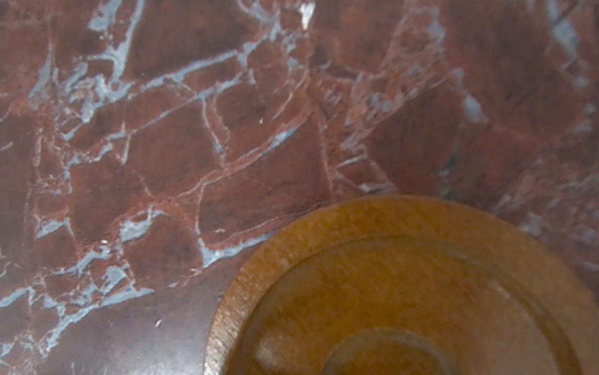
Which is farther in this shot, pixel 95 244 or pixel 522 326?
pixel 95 244

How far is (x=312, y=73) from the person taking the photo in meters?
0.10

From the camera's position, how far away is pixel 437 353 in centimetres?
9.2

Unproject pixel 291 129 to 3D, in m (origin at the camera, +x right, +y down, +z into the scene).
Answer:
(-0.003, -0.016, 0.105)

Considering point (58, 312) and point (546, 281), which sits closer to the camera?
point (546, 281)

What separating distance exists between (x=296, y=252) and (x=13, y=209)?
0.11 m

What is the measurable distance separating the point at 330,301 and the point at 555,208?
6.3 cm

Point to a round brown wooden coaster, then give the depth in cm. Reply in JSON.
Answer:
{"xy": [482, 326], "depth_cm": 8.9}

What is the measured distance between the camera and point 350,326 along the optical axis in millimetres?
94

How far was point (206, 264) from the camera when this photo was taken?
10.9cm

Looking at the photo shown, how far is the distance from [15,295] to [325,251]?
12.2 centimetres

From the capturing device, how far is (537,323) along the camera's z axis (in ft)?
0.29

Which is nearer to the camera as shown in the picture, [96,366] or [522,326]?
[522,326]

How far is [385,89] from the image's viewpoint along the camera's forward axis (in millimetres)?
101

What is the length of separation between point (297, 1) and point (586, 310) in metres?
0.10

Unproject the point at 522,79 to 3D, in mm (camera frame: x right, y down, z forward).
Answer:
(57, -26, 96)

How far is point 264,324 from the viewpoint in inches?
3.81

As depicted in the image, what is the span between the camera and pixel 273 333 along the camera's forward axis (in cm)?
9.7
